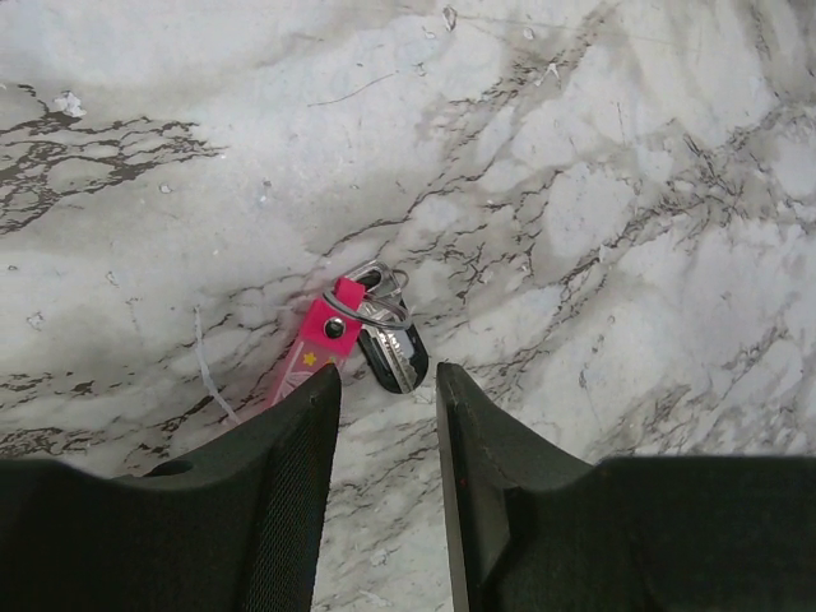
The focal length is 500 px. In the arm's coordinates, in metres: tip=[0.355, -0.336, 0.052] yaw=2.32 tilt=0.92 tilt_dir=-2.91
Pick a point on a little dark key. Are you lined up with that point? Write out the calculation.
Little dark key: pixel (390, 360)
Where the gripper would land if it went straight down: (350, 360)
Error right in the image ~ 0.021 m
Error up in the image ~ -0.003 m
Image right, in the arm's axes = (cos(yaw), sin(yaw)) = (cos(2.32), sin(2.32)) = (-0.681, 0.732)
Image up, in the arm's axes = (-sin(yaw), cos(yaw)) = (-0.732, -0.681)
Move = error right * image right + error up * image up = 0.021 * (-0.681, 0.732) + (-0.003) * (-0.732, -0.681) = (-0.012, 0.017) m
New position = tip + move = (0.355, -0.336) + (-0.012, 0.017) = (0.343, -0.319) m
Length of the move = sqrt((-0.012)**2 + 0.017**2) = 0.021 m
Lined up (within 0.02 m)? 0.021 >= 0.02, so no
